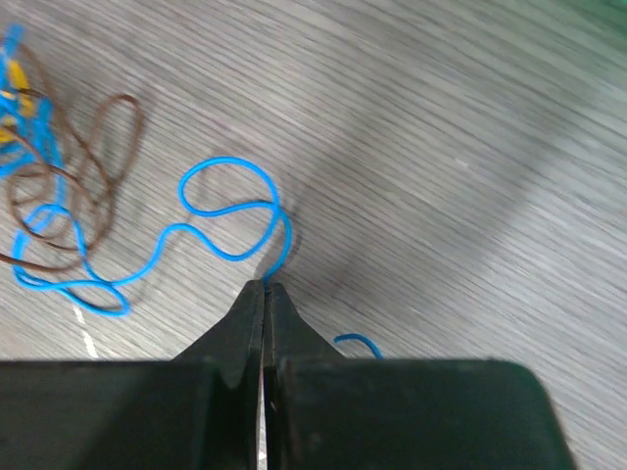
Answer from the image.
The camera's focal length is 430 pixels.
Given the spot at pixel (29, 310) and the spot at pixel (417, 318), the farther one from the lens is the spot at pixel (29, 310).
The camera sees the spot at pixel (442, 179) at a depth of 0.131 m.
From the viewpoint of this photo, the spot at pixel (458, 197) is 0.132 m away.
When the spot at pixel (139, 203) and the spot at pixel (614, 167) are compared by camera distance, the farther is the spot at pixel (139, 203).
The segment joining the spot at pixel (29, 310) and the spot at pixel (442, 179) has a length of 0.175 m.
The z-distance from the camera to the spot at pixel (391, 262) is 0.140 m.
